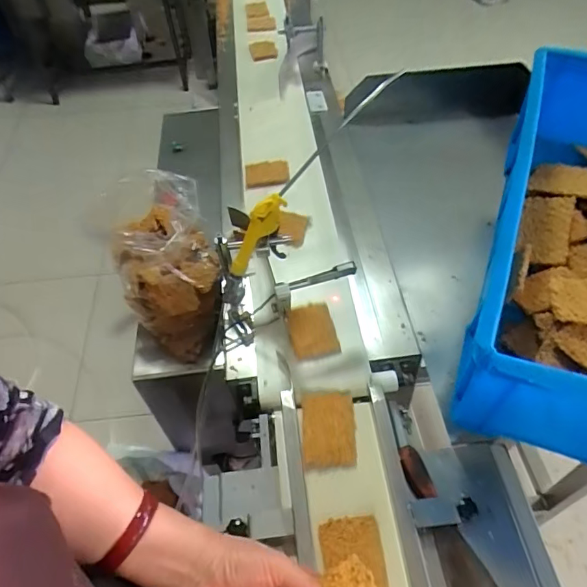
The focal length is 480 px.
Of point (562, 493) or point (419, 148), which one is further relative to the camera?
point (419, 148)

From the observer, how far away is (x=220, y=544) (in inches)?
16.52

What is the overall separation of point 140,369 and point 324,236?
16.69 inches

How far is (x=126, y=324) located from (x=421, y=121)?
1.12 meters

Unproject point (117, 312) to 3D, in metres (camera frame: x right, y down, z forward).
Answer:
(-0.592, 0.062, 1.634)

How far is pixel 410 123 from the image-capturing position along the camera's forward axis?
3.858 ft

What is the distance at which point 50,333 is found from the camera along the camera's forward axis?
1.68 meters

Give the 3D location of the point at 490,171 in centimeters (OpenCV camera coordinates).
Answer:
(50.9, -31.6, 125.3)

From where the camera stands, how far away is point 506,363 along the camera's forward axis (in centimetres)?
43.3

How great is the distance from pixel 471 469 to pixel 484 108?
925 mm

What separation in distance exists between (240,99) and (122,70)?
0.96m

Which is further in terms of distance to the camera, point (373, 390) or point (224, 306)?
point (224, 306)

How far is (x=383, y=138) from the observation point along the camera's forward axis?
1.19 m

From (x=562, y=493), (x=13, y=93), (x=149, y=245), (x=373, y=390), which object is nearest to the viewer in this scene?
(x=373, y=390)

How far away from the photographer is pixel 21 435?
355 mm

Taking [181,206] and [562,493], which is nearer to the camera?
[181,206]

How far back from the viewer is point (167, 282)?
78.0cm

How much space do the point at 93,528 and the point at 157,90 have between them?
6.343 ft

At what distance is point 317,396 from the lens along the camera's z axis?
66.4 centimetres

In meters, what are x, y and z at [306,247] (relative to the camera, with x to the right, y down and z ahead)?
(0.024, -0.087, 0.909)

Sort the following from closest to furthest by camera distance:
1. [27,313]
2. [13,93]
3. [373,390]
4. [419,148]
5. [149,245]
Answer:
1. [373,390]
2. [149,245]
3. [419,148]
4. [27,313]
5. [13,93]

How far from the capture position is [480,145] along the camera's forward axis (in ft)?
4.01

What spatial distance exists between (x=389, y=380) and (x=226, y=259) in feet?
1.01
